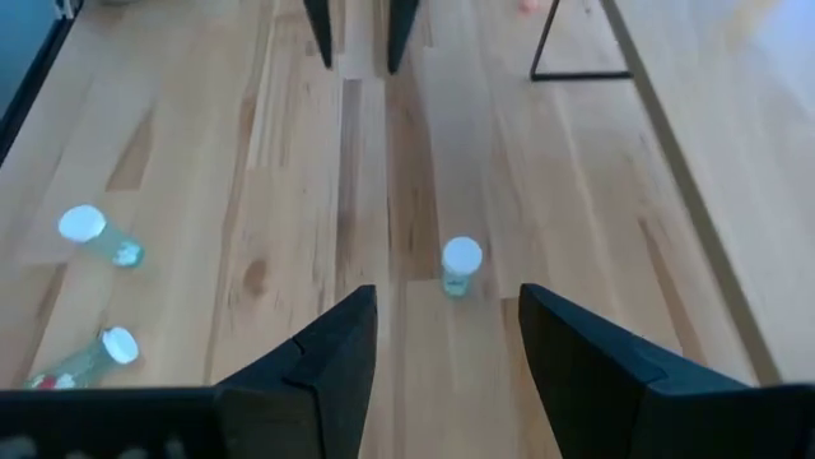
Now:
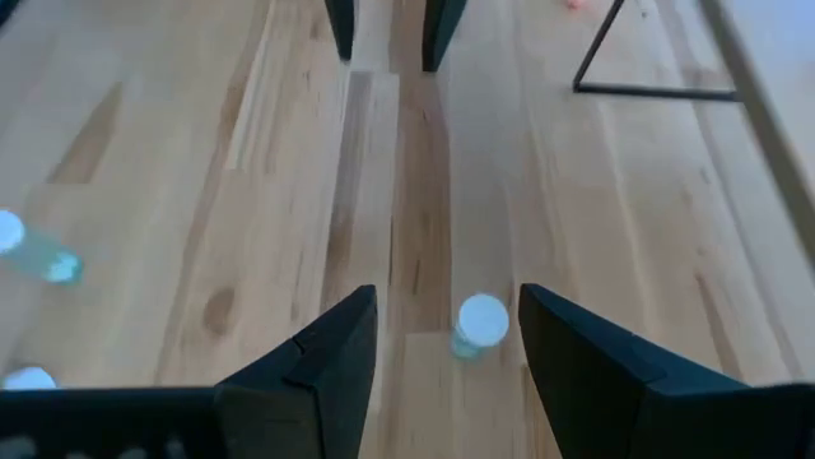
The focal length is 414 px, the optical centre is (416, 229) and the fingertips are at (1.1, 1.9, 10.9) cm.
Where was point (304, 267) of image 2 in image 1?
[320, 240]
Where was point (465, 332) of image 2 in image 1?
[450, 266]
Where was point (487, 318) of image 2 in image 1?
[466, 254]
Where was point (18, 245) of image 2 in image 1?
[103, 232]
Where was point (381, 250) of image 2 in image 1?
[380, 223]
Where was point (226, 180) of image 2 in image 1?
[248, 177]
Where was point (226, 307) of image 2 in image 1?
[261, 273]
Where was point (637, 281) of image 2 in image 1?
[591, 229]
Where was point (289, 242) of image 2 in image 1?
[306, 222]
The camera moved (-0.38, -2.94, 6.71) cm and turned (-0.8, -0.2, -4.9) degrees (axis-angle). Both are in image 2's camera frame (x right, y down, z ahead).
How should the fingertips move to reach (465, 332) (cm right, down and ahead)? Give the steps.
In image 1: (450, 266)
Lens distortion: small
Corrected for the turn = (450, 266) rotated by (0.8, 0.2, 4.9) degrees = (448, 263)
Parallax in y = 263 - 332 = -69 px
Pixels from centre = 263 - 229 = 34 px
Depth = (focal length * move down - pixels from centre * move ahead) / parallax = (414 * (-2.94) - 34 * 6.71) / (-69) = (-1217.16 - 228.14) / (-69) = -1445.3 / (-69) = 20.9 cm
Right of the camera = (x - centre x) * depth / focal length = (465 - 416) * 20.9 / 414 = 2.5 cm
Down from the camera = (y - centre y) * depth / focal length = (332 - 229) * 20.9 / 414 = 5.2 cm
From the fingertips = (right, down, depth) - fingertips = (2.5, 5.2, 20.9) - (1.1, 1.9, 10.9) = (1.4, 3.3, 10.0) cm
Would the fingertips close on that exact spot? no
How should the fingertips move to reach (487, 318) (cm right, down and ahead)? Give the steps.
In image 1: (466, 254)
Lens distortion: small
Corrected for the turn = (466, 254) rotated by (0.8, 0.2, 4.9) degrees = (465, 252)
Parallax in y = 252 - 318 = -66 px
Pixels from centre = 252 - 229 = 23 px
Depth = (focal length * move down - pixels from centre * move ahead) / parallax = (414 * (-2.94) - 23 * 6.71) / (-66) = (-1217.16 - 154.33) / (-66) = -1371.49 / (-66) = 20.8 cm
Right of the camera = (x - centre x) * depth / focal length = (487 - 416) * 20.8 / 414 = 3.6 cm
Down from the camera = (y - centre y) * depth / focal length = (318 - 229) * 20.8 / 414 = 4.5 cm
From the fingertips = (right, down, depth) - fingertips = (3.6, 4.5, 20.8) - (1.1, 1.9, 10.9) = (2.5, 2.6, 9.9) cm
Would the fingertips close on that exact spot? no
